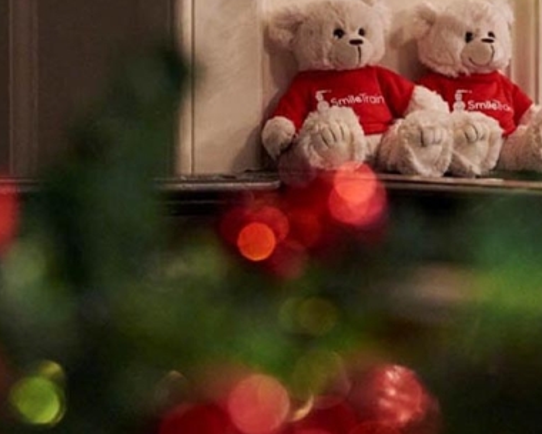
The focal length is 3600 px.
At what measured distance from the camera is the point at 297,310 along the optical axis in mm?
877

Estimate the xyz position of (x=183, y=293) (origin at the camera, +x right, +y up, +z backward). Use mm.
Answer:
(-19, -17, -793)

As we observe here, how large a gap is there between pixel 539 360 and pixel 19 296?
0.36 feet

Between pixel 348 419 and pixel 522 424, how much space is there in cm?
5

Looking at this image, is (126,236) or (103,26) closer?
(126,236)

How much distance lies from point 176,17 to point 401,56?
0.63 metres

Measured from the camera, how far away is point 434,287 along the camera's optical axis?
84cm

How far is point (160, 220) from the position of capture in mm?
808

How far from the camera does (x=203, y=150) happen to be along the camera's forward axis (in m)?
7.35

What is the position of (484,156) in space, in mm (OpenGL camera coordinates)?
(427, 121, -7210)

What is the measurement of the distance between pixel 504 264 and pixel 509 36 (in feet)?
22.6

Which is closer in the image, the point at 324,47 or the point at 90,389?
the point at 90,389

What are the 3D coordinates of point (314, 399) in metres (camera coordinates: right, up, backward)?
(0.01, -0.04, -0.79)

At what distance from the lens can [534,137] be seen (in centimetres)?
731

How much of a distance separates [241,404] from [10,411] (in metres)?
0.05

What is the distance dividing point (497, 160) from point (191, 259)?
6.60 meters

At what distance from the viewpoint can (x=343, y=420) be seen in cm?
75

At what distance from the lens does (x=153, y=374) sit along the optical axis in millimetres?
734

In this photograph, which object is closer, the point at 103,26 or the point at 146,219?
the point at 146,219

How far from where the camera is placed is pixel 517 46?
7.97 meters

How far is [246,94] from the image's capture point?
741cm
